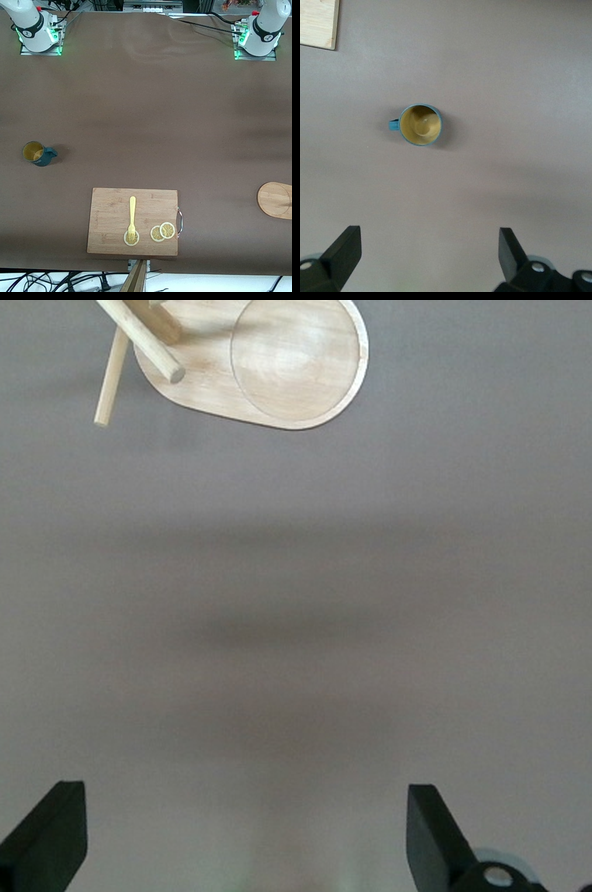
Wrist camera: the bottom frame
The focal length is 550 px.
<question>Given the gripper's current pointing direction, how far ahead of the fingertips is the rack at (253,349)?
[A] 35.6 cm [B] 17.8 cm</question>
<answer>A</answer>
